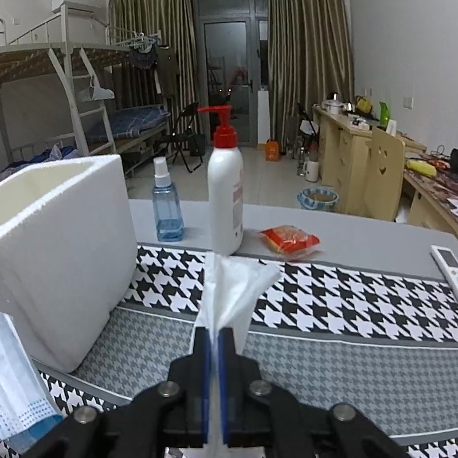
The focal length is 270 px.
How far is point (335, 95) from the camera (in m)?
2.565
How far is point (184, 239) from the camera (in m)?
0.421
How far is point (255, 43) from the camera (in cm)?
272.6
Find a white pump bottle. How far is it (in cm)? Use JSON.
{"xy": [226, 189], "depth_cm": 31.8}
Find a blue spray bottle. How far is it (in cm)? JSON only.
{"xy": [167, 205], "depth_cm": 38.9}
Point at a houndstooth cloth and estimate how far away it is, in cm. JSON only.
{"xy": [346, 291], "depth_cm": 31.0}
